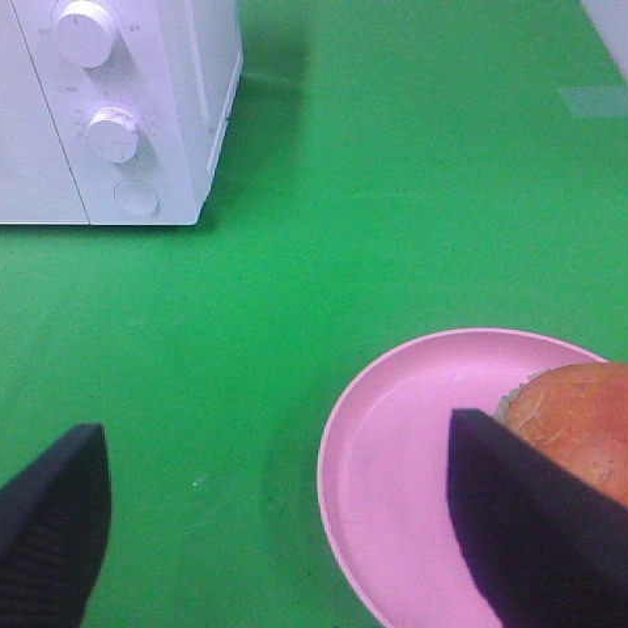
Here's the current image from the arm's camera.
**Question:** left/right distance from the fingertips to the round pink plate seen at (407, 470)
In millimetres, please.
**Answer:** right 86 mm

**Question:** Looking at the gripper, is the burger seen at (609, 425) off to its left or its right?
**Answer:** right

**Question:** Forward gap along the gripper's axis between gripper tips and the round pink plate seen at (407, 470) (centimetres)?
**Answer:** 22.2 cm

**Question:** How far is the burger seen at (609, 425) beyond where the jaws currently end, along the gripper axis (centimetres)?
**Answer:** 13.9 cm

